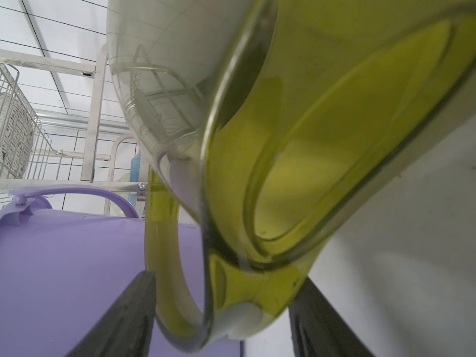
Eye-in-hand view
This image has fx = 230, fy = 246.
[INFO] the purple scoop seen at [48, 264] left/right from fingers: 11.5 centimeters to the left
[INFO] forward gap from fingertips along the gripper's axis to the purple scoop seen at [48, 264]: 4.2 centimeters
